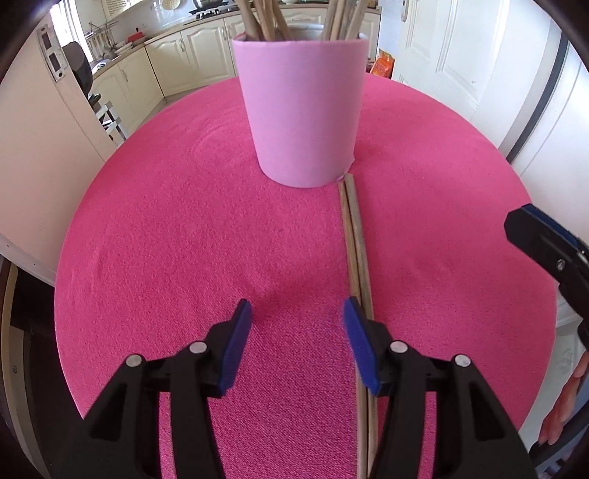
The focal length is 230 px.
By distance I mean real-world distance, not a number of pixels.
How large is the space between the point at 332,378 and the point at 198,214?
0.148 meters

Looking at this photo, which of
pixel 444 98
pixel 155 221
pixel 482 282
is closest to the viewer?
pixel 482 282

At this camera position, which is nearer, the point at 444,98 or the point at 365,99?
the point at 365,99

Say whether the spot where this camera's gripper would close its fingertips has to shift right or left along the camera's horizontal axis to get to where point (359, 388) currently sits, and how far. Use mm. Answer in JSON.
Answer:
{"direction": "right", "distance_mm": 36}

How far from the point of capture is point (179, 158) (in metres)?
0.199

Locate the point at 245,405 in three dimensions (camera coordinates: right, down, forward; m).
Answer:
(-0.029, 0.091, 0.105)

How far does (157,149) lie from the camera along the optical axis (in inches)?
8.38

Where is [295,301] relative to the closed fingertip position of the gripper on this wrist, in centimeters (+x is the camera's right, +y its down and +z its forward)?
(0.0, -0.2, 0.2)

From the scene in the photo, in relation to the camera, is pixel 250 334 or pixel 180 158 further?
pixel 180 158

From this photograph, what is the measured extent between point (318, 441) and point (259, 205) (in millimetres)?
163

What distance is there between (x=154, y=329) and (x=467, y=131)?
15.77 inches

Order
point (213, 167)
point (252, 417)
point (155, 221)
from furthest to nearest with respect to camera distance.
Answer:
1. point (213, 167)
2. point (155, 221)
3. point (252, 417)

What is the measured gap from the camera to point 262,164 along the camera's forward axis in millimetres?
170

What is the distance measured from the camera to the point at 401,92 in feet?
0.817

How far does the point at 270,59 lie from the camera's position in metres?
0.083

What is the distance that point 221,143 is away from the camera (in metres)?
0.203

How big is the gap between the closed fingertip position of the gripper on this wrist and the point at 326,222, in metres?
0.061

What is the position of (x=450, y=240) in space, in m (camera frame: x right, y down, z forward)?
(0.117, -0.005, 0.143)

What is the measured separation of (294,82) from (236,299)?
12.8 cm

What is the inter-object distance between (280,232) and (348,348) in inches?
3.41

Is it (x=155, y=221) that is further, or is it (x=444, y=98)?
(x=444, y=98)

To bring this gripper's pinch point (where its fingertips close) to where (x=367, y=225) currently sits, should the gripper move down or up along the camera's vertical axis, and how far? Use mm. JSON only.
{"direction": "up", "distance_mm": 50}

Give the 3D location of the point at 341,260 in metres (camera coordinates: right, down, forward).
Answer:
(0.029, 0.009, 0.142)

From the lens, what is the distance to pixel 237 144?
0.655 ft

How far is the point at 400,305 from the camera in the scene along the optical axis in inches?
4.98

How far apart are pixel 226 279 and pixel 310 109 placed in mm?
115

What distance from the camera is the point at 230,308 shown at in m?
0.132
